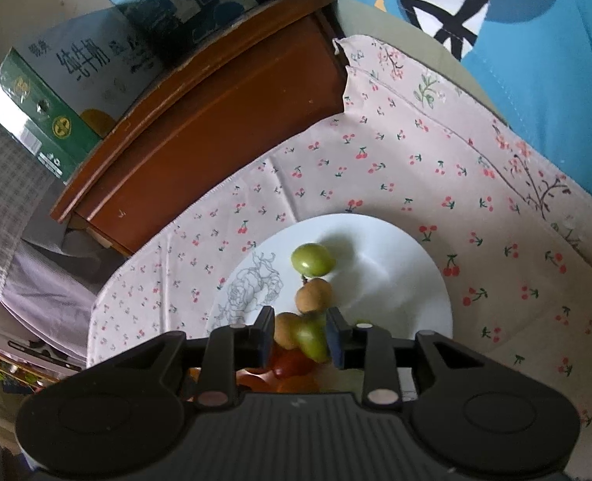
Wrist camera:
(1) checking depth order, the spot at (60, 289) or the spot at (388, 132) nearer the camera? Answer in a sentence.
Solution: Checking the spot at (60, 289) against the spot at (388, 132), the one with less depth is the spot at (388, 132).
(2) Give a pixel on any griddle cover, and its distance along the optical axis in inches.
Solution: The camera can't see the griddle cover from here.
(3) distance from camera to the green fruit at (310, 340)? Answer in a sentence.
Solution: Judging by eye, the green fruit at (310, 340) is 6.9 inches from the camera.
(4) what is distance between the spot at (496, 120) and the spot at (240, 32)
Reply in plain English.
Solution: Straight-line distance, the spot at (496, 120) to the spot at (240, 32): 10.0 inches.
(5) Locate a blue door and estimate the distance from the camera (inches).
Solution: This photo doesn't show any blue door.
